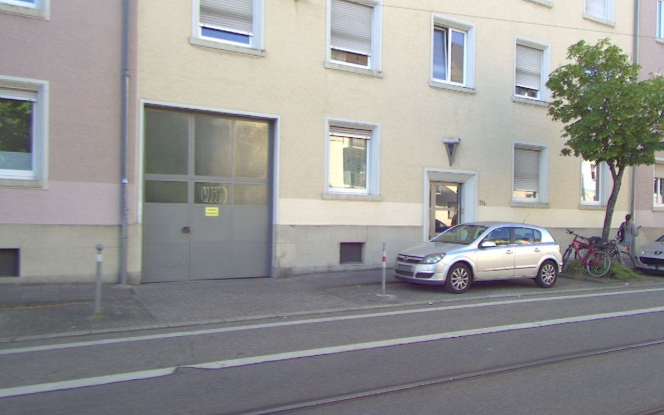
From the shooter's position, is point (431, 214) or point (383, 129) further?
point (431, 214)

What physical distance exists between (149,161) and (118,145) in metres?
0.71

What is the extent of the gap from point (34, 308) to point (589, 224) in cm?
1671

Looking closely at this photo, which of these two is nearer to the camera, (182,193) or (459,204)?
(182,193)

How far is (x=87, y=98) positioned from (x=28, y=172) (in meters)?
1.78

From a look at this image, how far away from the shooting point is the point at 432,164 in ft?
48.2

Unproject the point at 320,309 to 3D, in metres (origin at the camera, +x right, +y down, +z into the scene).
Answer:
(-0.19, 1.64, 8.66)

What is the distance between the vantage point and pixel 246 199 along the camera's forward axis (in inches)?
578

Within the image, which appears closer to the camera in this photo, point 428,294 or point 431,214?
point 428,294

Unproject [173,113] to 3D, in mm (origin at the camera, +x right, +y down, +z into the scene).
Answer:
(-3501, -2006, 11624)

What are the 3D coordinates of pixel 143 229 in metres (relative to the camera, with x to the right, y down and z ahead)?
(-4.07, 0.46, 11.34)

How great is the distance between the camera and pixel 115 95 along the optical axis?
10.8 meters

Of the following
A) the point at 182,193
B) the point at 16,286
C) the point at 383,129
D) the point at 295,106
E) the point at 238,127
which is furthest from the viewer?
the point at 238,127

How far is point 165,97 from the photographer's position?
444 inches

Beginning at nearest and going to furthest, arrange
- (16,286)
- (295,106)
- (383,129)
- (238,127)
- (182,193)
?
(16,286)
(182,193)
(295,106)
(383,129)
(238,127)

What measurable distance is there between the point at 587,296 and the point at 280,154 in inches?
288

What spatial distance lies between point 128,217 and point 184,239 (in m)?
1.32

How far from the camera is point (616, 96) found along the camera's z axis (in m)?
12.0

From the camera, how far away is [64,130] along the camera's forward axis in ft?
34.1

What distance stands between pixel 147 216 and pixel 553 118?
1307cm

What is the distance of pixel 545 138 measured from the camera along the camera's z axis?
16.8 m

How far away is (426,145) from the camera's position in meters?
14.6

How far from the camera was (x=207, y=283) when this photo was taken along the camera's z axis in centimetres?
1107
